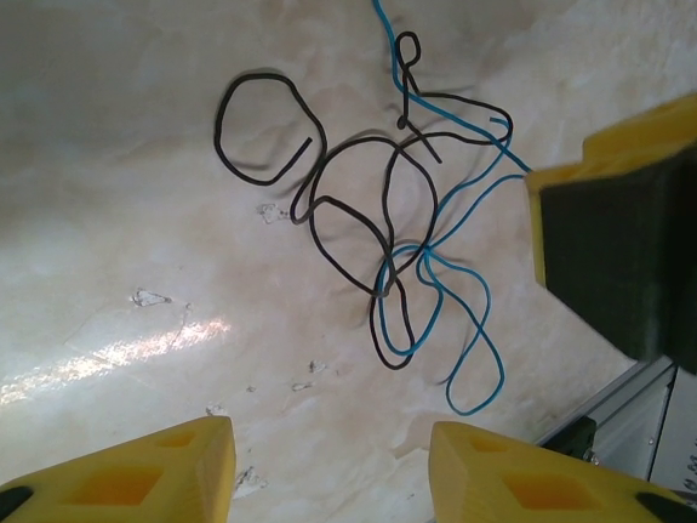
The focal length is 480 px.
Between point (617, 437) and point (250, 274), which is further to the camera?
point (617, 437)

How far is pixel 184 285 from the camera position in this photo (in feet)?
0.52

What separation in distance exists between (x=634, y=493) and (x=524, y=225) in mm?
231

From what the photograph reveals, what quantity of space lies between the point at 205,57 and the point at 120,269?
7.0cm

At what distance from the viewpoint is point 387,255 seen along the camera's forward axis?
0.21 m

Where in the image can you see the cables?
[386,254]

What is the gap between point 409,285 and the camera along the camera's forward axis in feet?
0.76

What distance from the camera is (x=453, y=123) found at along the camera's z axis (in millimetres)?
222

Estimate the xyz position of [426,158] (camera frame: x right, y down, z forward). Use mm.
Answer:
(35, -46, 216)

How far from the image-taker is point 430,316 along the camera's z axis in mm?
248

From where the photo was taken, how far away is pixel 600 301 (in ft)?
0.45

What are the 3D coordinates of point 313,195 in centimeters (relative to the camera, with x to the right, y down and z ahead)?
(-1.4, -2.5, 18.3)

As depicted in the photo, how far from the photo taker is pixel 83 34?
12.3 cm

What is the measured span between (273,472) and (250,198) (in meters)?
0.12

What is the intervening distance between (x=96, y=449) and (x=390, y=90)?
0.559 ft

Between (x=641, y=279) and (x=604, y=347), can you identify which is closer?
(x=641, y=279)

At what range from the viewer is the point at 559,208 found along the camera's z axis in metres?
0.14

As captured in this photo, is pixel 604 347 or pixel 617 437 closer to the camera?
pixel 604 347
